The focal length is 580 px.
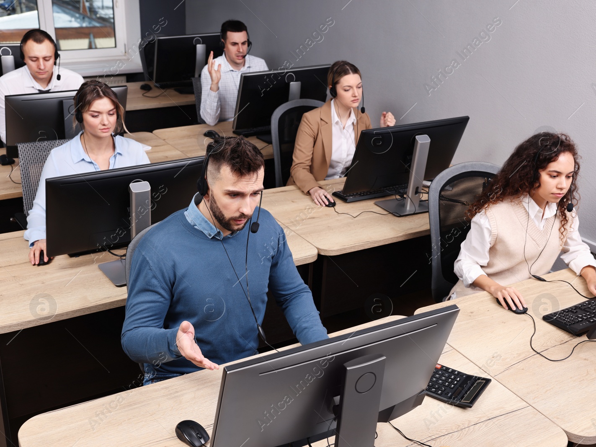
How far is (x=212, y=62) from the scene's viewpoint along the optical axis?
149 inches

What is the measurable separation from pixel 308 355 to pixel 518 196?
1330mm

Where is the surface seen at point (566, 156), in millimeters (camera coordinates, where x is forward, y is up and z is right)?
(1994, 232, 922)

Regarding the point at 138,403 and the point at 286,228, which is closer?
the point at 138,403

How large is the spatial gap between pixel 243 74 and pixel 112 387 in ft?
6.00

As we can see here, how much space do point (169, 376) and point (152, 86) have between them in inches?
142

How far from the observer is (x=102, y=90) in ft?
7.64

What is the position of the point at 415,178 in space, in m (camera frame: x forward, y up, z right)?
(2.60, 0.20, 0.53)

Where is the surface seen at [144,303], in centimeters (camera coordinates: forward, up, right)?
(149, -21, -39)

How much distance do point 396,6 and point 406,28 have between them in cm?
15

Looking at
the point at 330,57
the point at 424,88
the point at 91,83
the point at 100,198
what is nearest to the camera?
the point at 100,198

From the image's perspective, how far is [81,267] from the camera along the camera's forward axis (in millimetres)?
2074

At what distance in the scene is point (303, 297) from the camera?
1.77 metres

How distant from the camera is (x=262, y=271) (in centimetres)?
168

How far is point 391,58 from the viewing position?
11.5 feet

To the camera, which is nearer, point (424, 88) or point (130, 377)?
point (130, 377)

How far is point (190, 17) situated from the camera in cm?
558

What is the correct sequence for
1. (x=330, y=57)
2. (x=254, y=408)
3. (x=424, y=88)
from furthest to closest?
(x=330, y=57) → (x=424, y=88) → (x=254, y=408)

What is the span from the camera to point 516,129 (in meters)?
2.86

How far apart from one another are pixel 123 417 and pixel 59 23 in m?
5.09

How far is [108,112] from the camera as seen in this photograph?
2.30 m

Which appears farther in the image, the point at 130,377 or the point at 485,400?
the point at 130,377

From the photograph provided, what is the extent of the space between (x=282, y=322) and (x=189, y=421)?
1.10 m
